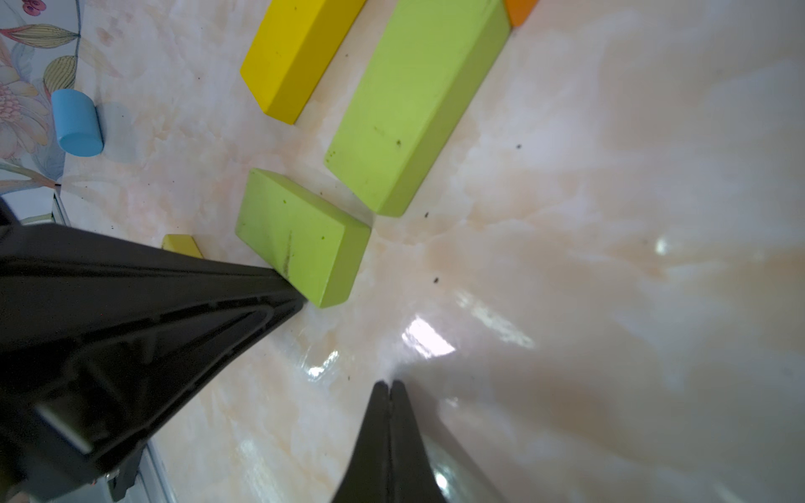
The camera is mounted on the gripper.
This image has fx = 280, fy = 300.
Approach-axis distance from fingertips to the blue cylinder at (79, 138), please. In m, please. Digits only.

0.211

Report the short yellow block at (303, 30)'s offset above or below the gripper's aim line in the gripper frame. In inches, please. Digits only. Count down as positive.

-4.2

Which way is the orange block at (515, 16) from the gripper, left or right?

right

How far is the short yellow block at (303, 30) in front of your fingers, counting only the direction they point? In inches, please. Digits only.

2.5

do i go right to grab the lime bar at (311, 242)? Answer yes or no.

no

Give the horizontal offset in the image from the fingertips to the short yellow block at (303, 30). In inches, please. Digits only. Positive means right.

-1.4

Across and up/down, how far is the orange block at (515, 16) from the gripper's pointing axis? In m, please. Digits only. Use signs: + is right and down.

0.031, -0.105

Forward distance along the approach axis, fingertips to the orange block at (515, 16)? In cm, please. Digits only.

3.0

